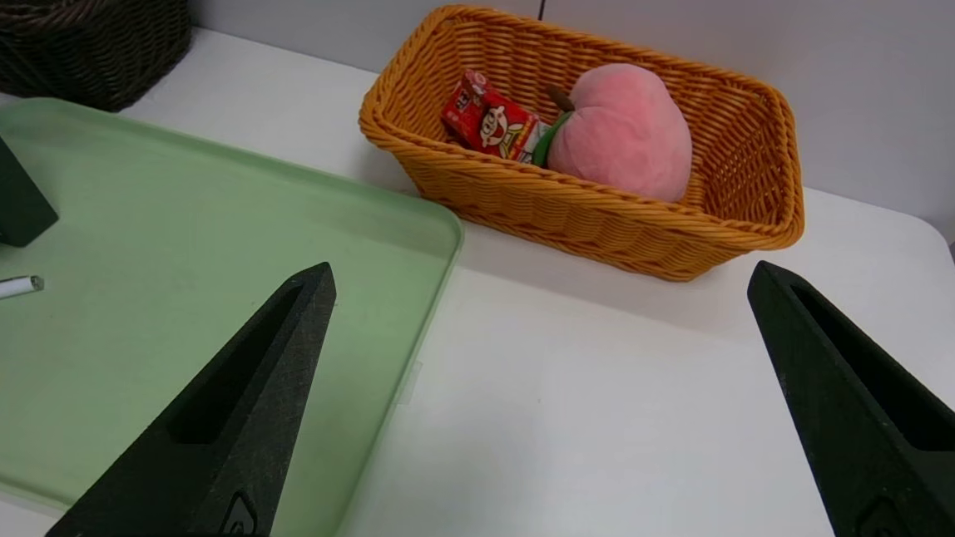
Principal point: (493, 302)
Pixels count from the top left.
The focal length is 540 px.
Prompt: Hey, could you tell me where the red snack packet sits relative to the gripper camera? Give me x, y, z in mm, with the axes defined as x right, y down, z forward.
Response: (6, -130, 404)

